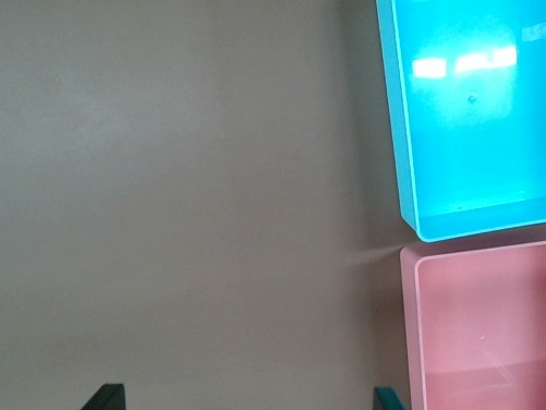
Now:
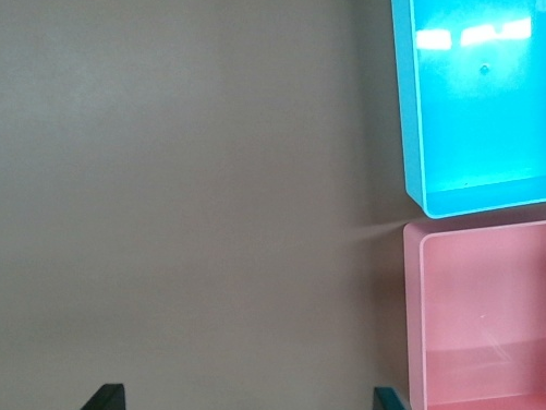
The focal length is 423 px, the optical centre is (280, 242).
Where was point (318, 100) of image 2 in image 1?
[314, 131]
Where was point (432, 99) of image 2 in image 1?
[423, 128]
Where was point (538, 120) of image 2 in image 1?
[527, 145]
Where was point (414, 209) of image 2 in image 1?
[409, 234]
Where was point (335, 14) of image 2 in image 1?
[327, 51]
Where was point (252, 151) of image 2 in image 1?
[251, 180]
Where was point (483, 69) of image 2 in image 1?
[470, 98]
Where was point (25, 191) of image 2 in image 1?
[35, 222]
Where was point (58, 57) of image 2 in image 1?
[68, 96]
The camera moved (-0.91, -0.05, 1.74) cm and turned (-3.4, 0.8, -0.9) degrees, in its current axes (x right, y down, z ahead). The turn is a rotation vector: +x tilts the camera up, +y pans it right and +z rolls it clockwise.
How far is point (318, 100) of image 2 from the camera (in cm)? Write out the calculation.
Match in image 1: (314, 131)
Lens distortion: small
Corrected for the turn = (314, 131) rotated by (3.4, -0.8, 0.9) degrees = (311, 104)
Disparity in x = 311 − 318 = -7 px, too small to triangulate
Depth by eye ≈ 54.5 cm
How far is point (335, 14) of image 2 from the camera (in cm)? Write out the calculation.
Match in image 1: (327, 51)
Lens distortion: small
Corrected for the turn = (327, 51) rotated by (3.4, -0.8, 0.9) degrees = (326, 21)
Disparity in x = 326 − 335 = -9 px, too small to triangulate
Depth by eye ≈ 51.8 cm
